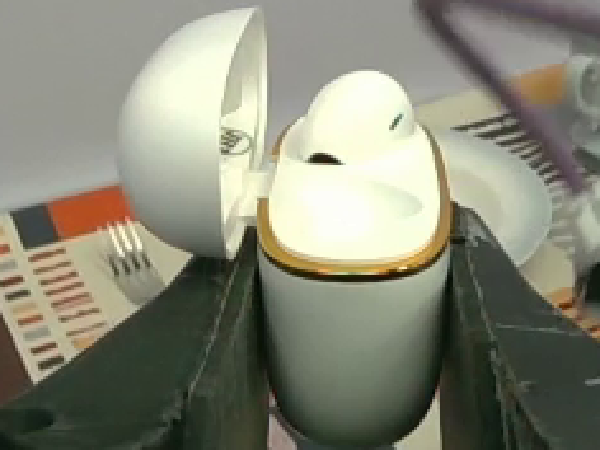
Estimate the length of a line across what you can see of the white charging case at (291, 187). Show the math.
Real span ≈ 5.0 cm
Edge pixels: (175, 32), (436, 380)
Span in the image = sqrt((436 - 175)^2 + (380 - 32)^2) = 435 px
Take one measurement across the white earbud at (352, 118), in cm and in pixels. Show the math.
Real span ≈ 1.4 cm
Edge pixels: (306, 118), (413, 118)
Span in the image = 413 - 306 = 107 px
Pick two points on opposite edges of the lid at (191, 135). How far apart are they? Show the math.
Real span ≈ 2.6 cm
Edge pixels: (191, 24), (191, 252)
Span in the image = 252 - 24 = 228 px
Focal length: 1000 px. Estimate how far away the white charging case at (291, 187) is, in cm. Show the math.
Depth = focal length * real span / span in the image = 1000 * 5.0 / 435 = 11.5 cm
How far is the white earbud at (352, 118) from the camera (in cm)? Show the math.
Depth = focal length * real span / span in the image = 1000 * 1.4 / 107 = 13.1 cm
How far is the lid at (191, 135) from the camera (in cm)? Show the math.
Depth = focal length * real span / span in the image = 1000 * 2.6 / 228 = 11.4 cm
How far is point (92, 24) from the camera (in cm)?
69.8
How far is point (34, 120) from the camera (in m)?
0.702
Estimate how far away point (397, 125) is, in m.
0.129
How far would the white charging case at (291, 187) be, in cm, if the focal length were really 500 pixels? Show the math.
Depth = focal length * real span / span in the image = 500 * 5.0 / 435 = 5.7 cm
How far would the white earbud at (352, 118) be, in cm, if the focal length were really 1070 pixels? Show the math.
Depth = focal length * real span / span in the image = 1070 * 1.4 / 107 = 14.0 cm
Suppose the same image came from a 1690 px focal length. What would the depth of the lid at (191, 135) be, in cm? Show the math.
Depth = focal length * real span / span in the image = 1690 * 2.6 / 228 = 19.3 cm
